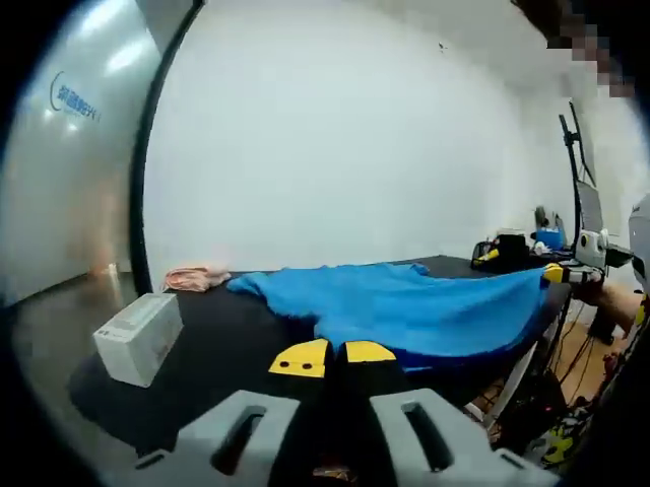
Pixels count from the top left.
From where this photo was taken, how far away is point (186, 269) in cm? -> 48.9
Taking 20 centimeters as the threshold, is the pink rag at pixel (195, 277) beyond it from the camera? Yes or no? -> Yes
How far is point (235, 81) from me, looking through this camera in cm? -> 63.4
how far away is point (303, 134) from the camera in this shot
Measure in cm. -> 74.8
Let me know the depth of point (353, 84). Measure in cm. -> 77.8
how far away is point (255, 169) from the camera in this shot
Measure in cm. -> 71.5
Could you estimate how far point (180, 113) is from the camera in cm? -> 58.4
